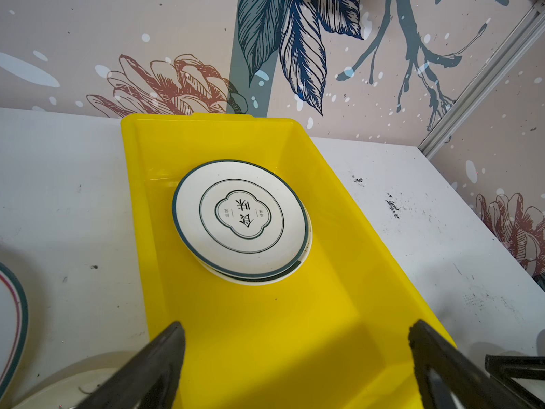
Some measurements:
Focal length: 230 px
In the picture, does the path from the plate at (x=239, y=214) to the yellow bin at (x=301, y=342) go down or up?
down
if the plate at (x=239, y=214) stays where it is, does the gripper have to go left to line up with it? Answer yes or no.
yes
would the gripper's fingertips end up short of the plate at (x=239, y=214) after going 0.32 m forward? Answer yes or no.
no
